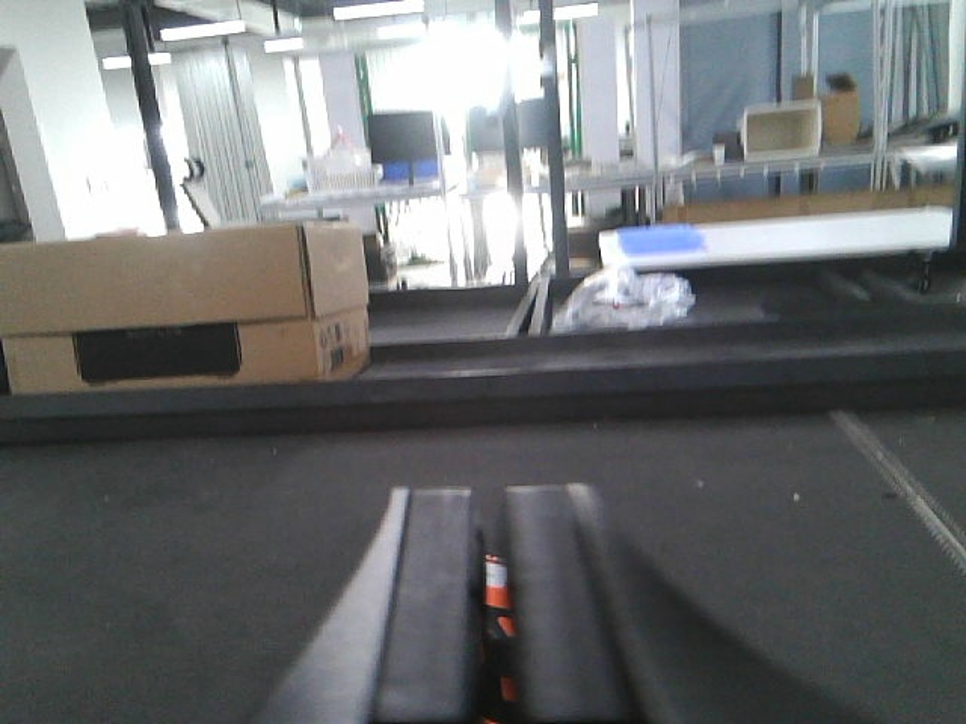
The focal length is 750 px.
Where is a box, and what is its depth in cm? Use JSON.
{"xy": [183, 303], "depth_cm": 103.8}
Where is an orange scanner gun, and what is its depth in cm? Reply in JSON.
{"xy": [494, 589], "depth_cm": 8.6}
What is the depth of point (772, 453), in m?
0.850
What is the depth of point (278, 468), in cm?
94.4
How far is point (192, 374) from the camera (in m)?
1.065
